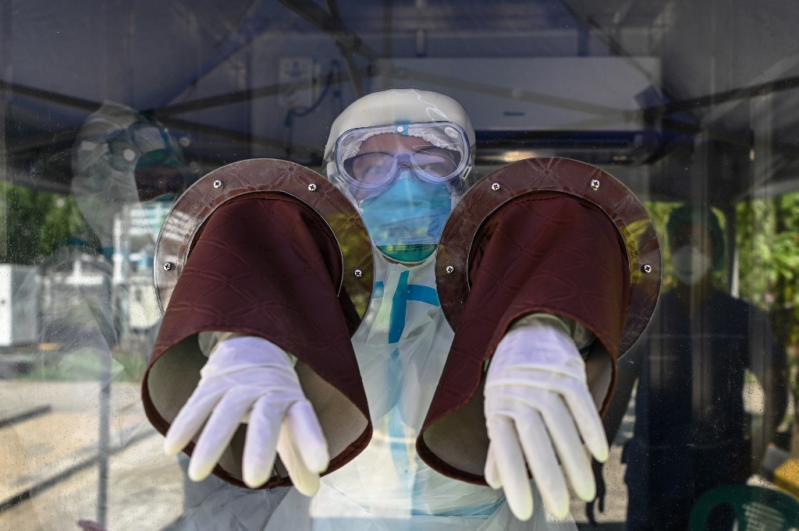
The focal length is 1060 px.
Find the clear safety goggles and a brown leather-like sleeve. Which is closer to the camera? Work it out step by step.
Clear safety goggles: at (413, 155), depth ≈ 130.0 cm
Brown leather-like sleeve: at (269, 303), depth ≈ 104.2 cm
Compare the depths: 104.2 < 130.0
Answer: brown leather-like sleeve
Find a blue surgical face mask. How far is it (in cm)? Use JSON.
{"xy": [407, 217], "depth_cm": 127.4}
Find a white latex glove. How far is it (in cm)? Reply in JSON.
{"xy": [540, 419], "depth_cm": 96.5}
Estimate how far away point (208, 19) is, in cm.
170.1
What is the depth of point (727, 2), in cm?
160.7
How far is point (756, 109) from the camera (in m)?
1.599
